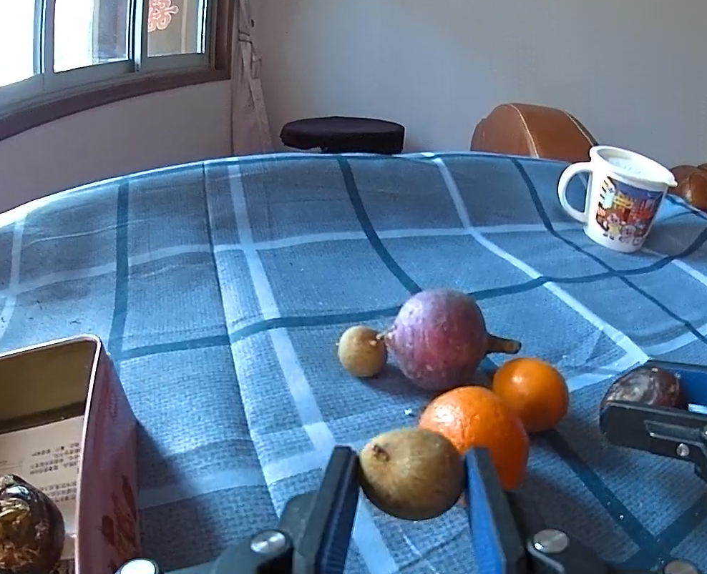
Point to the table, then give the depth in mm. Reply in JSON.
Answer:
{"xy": [280, 260], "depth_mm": 329}

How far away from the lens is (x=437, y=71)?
2.192m

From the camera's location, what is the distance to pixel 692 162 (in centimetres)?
204.5

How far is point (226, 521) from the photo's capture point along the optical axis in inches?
5.78

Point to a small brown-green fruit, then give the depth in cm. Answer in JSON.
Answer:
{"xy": [412, 483], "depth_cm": 9.9}

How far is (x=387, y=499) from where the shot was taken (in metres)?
0.100

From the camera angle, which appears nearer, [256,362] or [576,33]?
[256,362]

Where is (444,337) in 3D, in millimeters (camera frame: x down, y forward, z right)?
(23, 192, 40)

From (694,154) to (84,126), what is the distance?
308.0 cm

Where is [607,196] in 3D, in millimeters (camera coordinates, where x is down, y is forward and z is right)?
(-103, 391, 257)

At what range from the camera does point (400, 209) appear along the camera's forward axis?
40.0 centimetres

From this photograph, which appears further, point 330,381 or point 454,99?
point 454,99

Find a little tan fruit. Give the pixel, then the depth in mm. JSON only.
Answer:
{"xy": [362, 351], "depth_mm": 219}

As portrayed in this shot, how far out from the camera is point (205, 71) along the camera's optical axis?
1.860 metres

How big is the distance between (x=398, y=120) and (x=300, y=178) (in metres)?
2.169

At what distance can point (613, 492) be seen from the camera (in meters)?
0.155

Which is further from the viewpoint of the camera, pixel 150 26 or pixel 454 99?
pixel 454 99

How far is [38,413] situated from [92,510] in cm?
11.1

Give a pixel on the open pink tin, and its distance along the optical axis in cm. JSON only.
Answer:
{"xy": [97, 432], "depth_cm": 13.5}

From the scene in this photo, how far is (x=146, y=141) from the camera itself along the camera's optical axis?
1.552m

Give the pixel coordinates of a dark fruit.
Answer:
(20,530)

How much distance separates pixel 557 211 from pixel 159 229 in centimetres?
40.7
